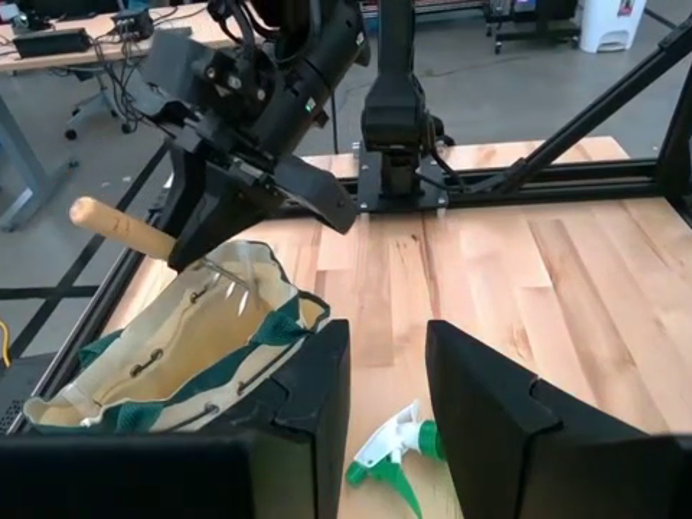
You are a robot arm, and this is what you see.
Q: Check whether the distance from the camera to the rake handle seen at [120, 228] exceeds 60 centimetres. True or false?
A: false
